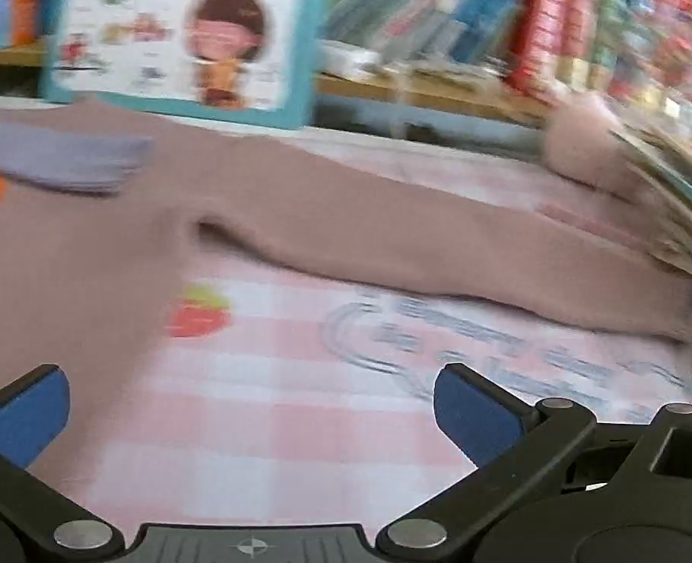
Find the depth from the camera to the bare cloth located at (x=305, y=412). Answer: 20.2 cm.
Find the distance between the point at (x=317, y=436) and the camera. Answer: Approximately 19.4 cm.
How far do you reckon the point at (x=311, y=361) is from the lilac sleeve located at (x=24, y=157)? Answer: roughly 22.0 cm
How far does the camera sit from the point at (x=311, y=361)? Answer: That's 22.6 cm.
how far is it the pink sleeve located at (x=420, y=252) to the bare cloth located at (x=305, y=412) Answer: approx 13.1 cm
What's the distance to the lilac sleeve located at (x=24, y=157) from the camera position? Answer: That's 29.8 cm.
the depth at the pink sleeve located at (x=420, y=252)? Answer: Approximately 30.4 cm.
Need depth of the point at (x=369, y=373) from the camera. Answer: Roughly 22.6 cm.
